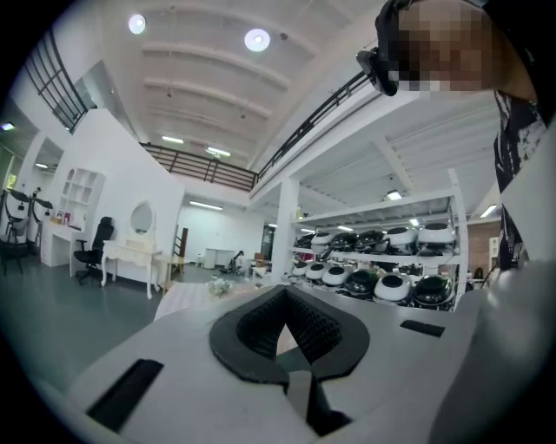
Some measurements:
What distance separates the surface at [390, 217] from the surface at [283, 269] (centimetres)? About 166.3 cm apart.
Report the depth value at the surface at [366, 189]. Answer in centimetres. I'd say 276.7 cm.
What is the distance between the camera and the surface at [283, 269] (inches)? About 79.9 in.
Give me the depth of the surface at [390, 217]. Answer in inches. 50.2 in, roughly.
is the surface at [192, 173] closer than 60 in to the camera No.
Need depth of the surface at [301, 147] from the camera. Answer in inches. Approximately 73.9 in.
